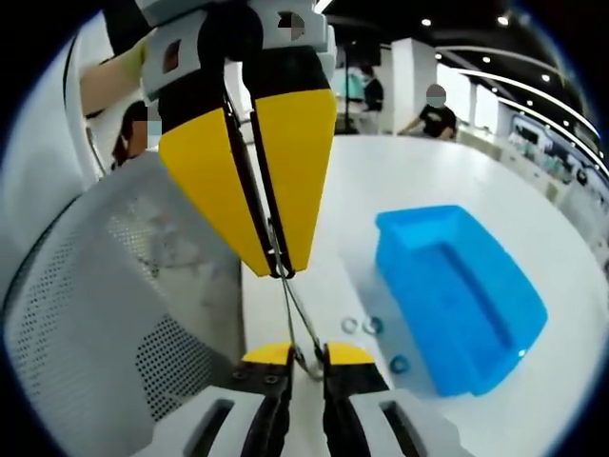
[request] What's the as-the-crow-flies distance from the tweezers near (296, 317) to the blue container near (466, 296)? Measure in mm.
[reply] Roughly 170 millimeters in a straight line.
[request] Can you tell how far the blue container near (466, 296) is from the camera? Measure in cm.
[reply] The depth is 15.1 centimeters.
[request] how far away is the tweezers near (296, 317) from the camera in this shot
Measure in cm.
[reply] It's about 16.2 centimeters away.
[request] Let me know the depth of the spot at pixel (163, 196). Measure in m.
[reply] I'd estimate 0.156 meters.
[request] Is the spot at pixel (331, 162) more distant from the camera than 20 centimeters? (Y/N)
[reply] Y.
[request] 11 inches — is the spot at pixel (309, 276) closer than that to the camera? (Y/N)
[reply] Y.
